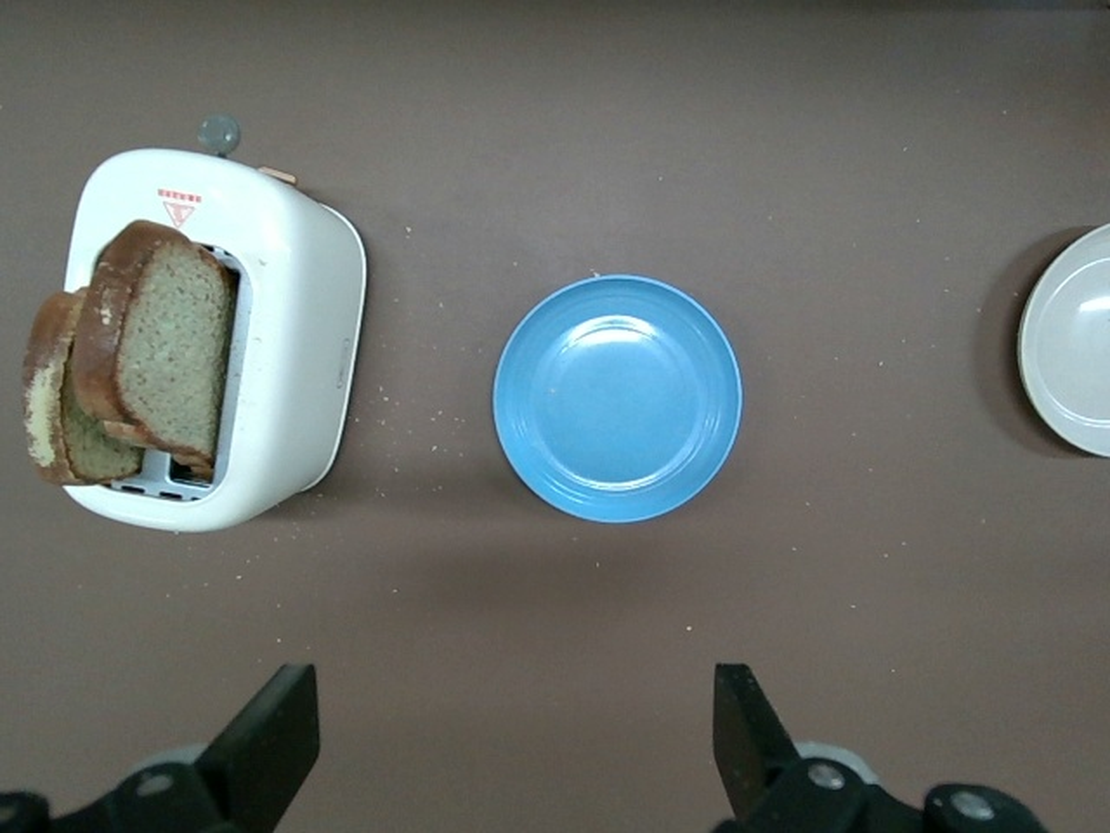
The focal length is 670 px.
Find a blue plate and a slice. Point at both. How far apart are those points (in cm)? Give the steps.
Blue plate: pixel (618, 394), depth ~ 55.2 cm
Slice: pixel (71, 450), depth ~ 33.2 cm
Gap in the image plane ~ 29.3 cm
Depth gap = 55.2 - 33.2 = 22.0 cm
Total distance = sqrt(gap in the image plane**2 + depth gap**2) = sqrt(29.3**2 + 22.0**2) = 36.6 cm
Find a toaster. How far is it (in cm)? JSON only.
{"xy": [295, 255], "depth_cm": 39.1}
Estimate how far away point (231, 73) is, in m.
0.52
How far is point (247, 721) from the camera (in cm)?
12.3
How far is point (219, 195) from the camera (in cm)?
37.6
